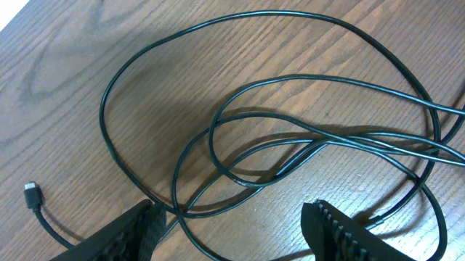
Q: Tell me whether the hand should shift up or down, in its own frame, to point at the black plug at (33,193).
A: To aim directly at the black plug at (33,193), the end effector must shift, in its own frame, down.
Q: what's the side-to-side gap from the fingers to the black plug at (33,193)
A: 8.2 inches left to line up with the black plug at (33,193).
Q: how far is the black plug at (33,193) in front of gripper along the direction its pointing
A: Around 4.7 inches forward.
